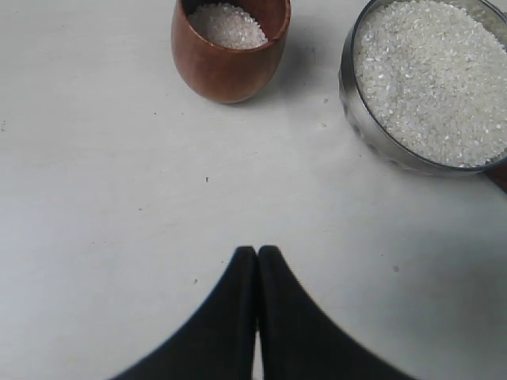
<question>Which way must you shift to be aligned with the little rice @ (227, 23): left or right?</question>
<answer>Left!</answer>
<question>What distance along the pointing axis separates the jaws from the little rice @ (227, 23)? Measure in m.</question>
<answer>0.195 meters more.</answer>
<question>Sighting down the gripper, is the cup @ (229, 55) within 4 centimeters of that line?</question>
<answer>No</answer>
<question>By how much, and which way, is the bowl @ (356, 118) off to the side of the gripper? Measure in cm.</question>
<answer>6.8 centimeters right to line up with the bowl @ (356, 118).</answer>
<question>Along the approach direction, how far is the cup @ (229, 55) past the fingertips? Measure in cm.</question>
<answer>About 13.3 centimeters, forward only.</answer>
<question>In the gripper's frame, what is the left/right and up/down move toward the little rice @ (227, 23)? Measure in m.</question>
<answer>The in-plane displacement from the gripper axis to the little rice @ (227, 23) amounts to 0.019 meters left and 0.073 meters up.</answer>
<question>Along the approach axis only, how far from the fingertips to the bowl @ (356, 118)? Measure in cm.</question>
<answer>The bowl @ (356, 118) is 15.5 centimeters ahead.</answer>
